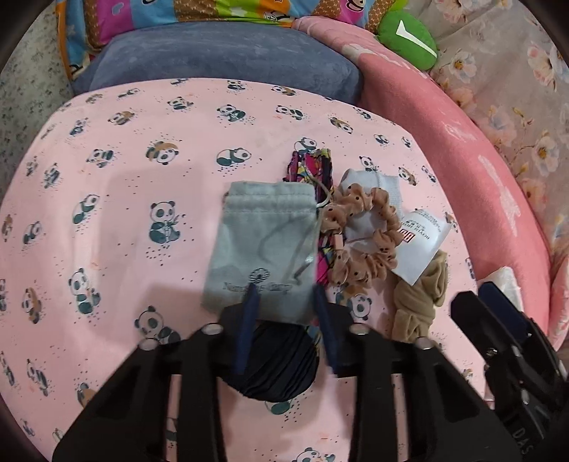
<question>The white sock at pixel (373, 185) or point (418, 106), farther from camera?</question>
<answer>point (418, 106)</answer>
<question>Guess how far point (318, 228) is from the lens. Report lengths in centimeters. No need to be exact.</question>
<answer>14</answer>
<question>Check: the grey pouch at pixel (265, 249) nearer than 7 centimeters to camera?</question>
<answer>no</answer>
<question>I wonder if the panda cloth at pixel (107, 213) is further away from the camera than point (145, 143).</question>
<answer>no</answer>
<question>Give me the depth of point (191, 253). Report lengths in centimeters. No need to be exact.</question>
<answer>15</answer>
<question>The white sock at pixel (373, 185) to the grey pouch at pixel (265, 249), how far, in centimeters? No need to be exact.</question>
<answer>10</answer>
